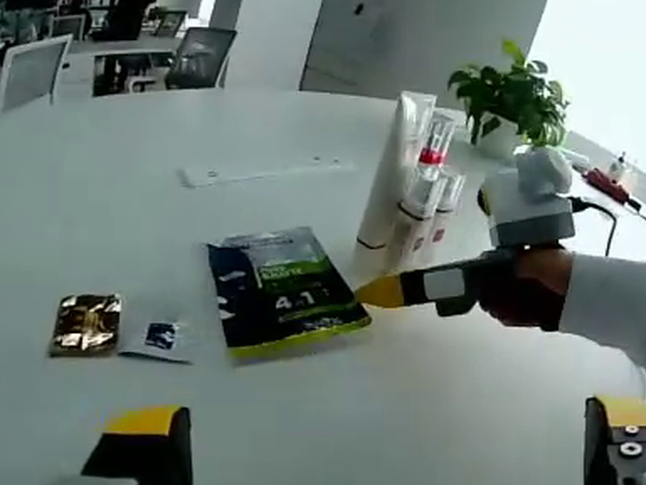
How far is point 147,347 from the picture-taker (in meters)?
0.239

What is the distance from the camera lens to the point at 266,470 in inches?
7.25

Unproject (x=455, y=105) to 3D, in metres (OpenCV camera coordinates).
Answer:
(1.004, -1.092, 2.501)

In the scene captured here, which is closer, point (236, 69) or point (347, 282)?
point (347, 282)

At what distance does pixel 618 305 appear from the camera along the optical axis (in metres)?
0.192

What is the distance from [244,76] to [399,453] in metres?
2.937

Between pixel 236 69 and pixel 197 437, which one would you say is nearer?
pixel 197 437

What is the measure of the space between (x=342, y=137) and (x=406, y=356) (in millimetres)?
580

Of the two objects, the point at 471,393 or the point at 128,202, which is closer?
the point at 471,393

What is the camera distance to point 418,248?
0.338m

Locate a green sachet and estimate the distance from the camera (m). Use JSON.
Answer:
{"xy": [280, 290], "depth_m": 0.310}

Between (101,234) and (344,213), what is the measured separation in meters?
0.304

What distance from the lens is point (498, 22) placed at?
6.682ft

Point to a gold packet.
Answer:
(86,324)

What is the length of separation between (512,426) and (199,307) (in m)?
0.276

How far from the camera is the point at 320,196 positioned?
496 millimetres

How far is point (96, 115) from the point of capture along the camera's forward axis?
0.640 meters

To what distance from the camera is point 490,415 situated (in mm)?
236

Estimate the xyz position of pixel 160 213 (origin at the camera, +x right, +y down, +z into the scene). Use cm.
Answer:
(-19.5, -3.4, 39.0)

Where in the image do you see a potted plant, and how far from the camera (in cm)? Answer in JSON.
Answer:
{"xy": [513, 100], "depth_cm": 84.3}
